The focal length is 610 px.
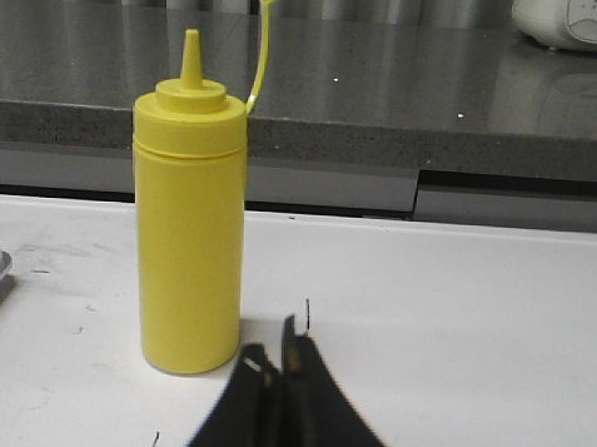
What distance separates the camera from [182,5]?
3.660 feet

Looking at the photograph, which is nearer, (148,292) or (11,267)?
(148,292)

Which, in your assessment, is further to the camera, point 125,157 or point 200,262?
point 125,157

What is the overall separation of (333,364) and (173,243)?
139 millimetres

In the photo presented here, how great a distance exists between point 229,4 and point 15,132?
653 millimetres

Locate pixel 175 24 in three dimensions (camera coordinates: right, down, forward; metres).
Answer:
(-0.195, -0.317, 0.974)

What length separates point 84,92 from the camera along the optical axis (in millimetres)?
590

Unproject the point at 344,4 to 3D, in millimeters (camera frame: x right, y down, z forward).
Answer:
(83, -394, 1117)

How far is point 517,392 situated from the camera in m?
0.393

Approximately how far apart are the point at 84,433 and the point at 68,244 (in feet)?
0.717

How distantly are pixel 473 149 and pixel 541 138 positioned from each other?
5.9cm

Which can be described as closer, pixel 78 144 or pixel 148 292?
pixel 148 292

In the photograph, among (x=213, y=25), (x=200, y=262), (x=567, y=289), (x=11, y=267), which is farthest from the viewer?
(x=213, y=25)

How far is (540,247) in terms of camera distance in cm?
57.2

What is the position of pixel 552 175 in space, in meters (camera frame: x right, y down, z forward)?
(0.232, -0.044, 0.579)

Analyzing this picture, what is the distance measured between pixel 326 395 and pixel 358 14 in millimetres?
1137

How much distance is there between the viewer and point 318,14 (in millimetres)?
1125

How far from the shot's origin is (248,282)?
0.485 meters

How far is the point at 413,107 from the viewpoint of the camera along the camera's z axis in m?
0.627

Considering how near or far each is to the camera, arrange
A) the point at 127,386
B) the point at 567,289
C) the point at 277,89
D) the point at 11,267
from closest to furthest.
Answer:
the point at 127,386 → the point at 11,267 → the point at 567,289 → the point at 277,89

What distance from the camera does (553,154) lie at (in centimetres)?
57.0

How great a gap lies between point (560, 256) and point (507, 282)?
0.079 m

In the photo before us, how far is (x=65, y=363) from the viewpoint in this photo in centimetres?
38.1
